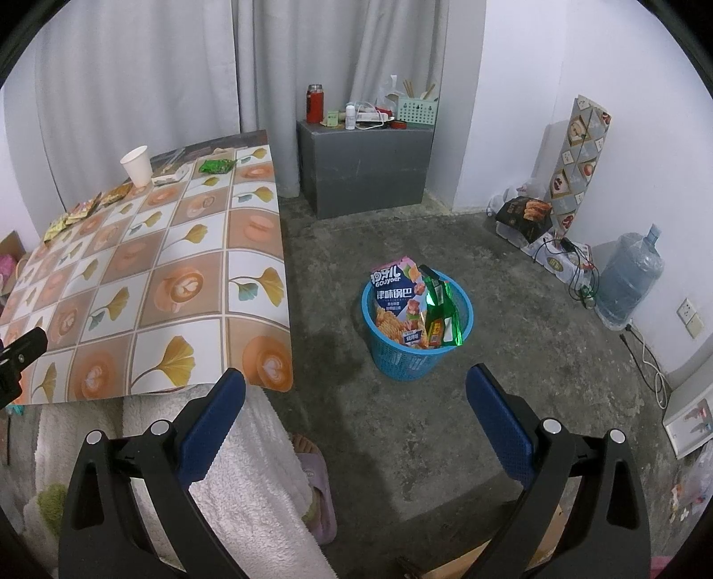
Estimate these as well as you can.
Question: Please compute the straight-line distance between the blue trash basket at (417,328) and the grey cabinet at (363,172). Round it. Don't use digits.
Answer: eighty-one centimetres

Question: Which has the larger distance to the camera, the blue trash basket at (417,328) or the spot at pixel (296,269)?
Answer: the spot at pixel (296,269)

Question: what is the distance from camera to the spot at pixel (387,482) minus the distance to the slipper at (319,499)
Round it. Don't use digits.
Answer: seven centimetres

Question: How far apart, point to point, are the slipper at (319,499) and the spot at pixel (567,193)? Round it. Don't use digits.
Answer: one hundred forty-six centimetres

